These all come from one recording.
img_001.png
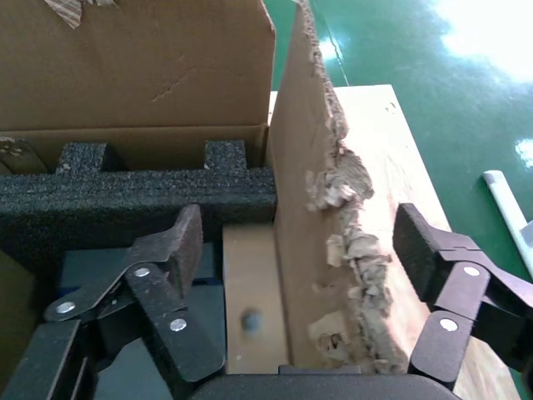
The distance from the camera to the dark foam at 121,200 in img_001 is thirty-three centimetres.
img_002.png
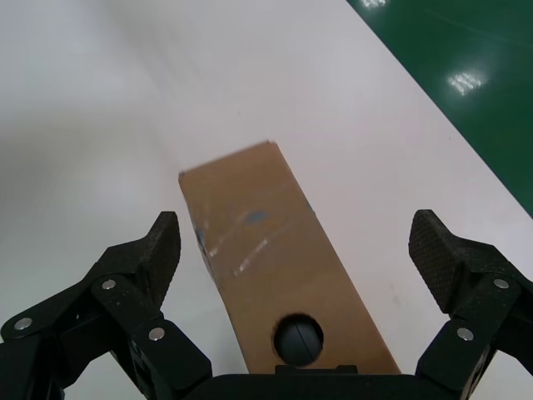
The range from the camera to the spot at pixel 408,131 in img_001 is one hundred thirty-four centimetres.
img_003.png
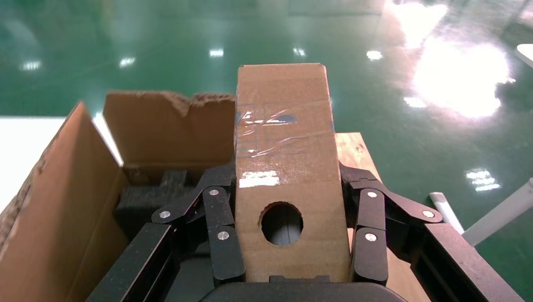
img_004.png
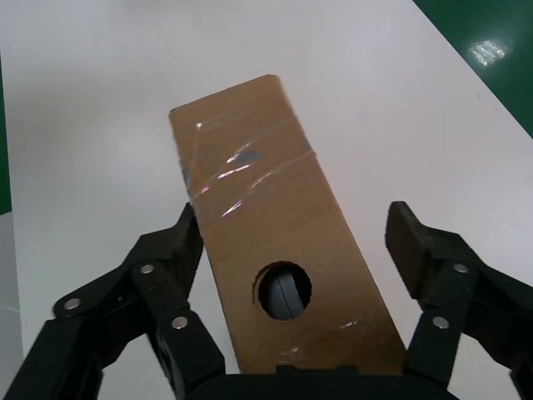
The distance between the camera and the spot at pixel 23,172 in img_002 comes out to forty-eight centimetres.
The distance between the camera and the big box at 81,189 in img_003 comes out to thirty-six centimetres.
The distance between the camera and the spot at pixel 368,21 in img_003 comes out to two hundred fifty-three centimetres.
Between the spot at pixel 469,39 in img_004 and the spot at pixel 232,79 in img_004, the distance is one hundred thirty-six centimetres.
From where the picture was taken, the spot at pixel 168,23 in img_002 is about sixty centimetres away.
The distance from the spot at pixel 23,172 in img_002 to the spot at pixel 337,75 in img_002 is forty-five centimetres.
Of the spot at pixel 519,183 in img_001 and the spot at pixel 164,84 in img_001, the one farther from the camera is the spot at pixel 519,183 in img_001.
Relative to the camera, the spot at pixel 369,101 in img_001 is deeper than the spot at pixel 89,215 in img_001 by one hundred five centimetres.
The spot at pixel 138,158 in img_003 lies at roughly forty-seven centimetres from the camera.
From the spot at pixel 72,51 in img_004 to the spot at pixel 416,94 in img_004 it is forty-eight centimetres.
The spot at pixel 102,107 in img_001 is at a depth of thirty-three centimetres.
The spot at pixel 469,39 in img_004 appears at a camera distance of one hundred forty-two centimetres.
